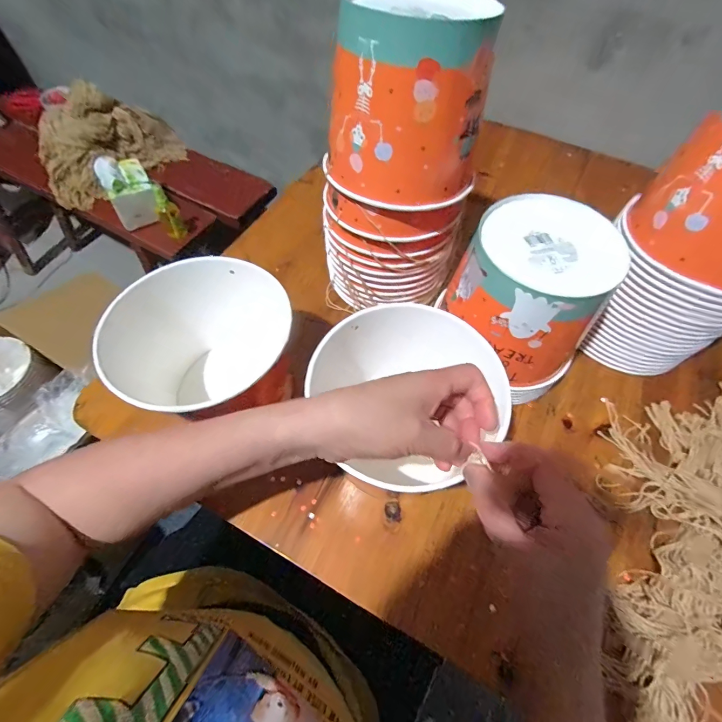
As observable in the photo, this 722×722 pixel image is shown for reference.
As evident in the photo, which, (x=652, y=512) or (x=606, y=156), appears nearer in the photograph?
(x=652, y=512)

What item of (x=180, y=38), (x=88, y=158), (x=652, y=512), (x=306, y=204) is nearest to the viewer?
(x=652, y=512)

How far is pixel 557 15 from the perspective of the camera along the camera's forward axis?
2.023 ft

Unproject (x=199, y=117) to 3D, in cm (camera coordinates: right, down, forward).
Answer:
(-51.1, -76.9, 116.4)

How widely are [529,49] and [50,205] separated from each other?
1.62 metres

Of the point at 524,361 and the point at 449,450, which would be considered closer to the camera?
the point at 449,450

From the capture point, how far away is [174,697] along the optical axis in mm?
191

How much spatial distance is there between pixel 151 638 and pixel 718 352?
25.49 inches

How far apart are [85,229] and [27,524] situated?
1703mm

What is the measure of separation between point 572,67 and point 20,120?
4.988ft

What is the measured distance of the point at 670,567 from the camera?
13.26 inches

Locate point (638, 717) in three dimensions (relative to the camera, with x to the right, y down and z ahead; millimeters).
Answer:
(217, 279, 288)

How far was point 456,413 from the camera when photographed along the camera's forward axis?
281 mm

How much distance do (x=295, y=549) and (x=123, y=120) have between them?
1110 mm

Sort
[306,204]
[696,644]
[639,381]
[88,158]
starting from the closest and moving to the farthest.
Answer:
1. [696,644]
2. [639,381]
3. [306,204]
4. [88,158]

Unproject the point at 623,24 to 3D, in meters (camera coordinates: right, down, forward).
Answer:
(0.426, -0.546, 0.597)

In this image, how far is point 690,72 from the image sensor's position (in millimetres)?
590

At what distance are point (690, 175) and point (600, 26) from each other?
0.50 meters

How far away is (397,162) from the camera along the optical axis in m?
0.33

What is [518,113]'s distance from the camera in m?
0.72

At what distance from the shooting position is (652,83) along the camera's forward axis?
0.62 m

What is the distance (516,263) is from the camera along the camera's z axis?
330 millimetres
